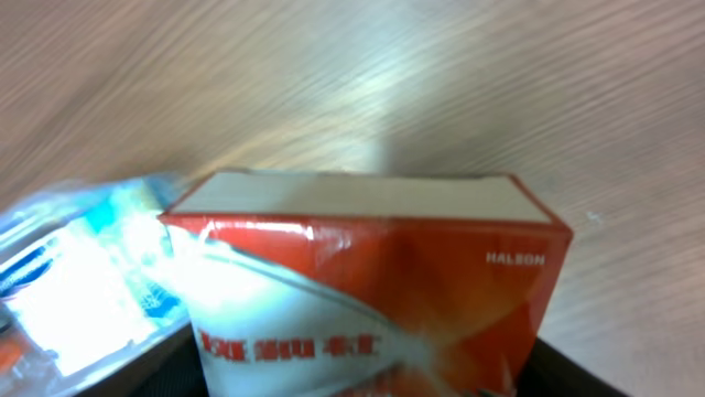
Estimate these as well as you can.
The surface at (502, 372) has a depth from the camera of 6.6 cm.
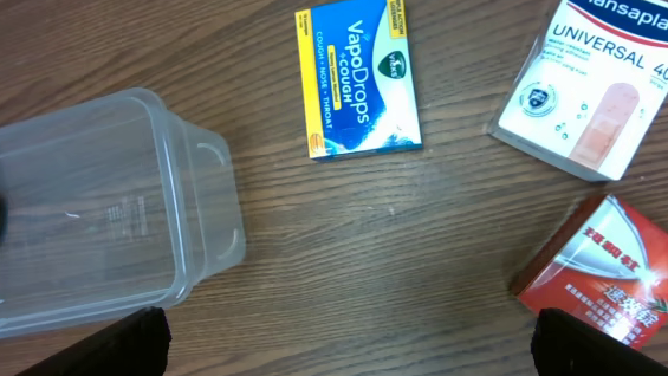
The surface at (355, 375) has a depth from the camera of 29.1 cm.
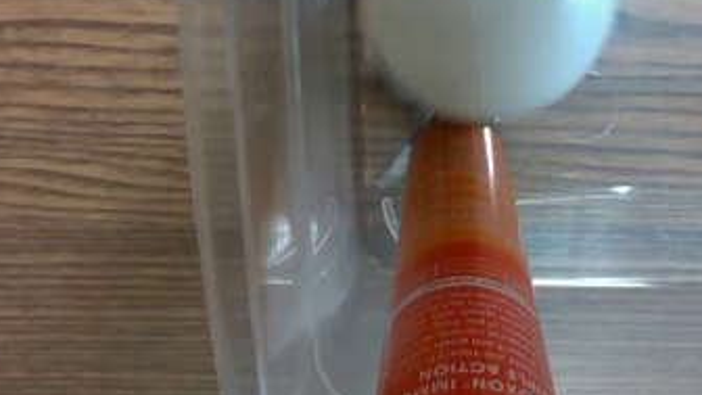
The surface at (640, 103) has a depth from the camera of 18.5 cm.
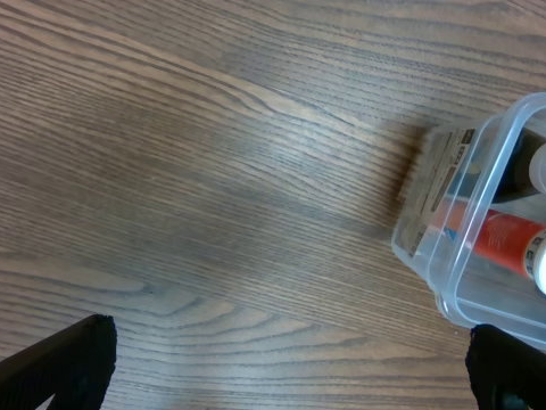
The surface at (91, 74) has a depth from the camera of 24.8 cm.
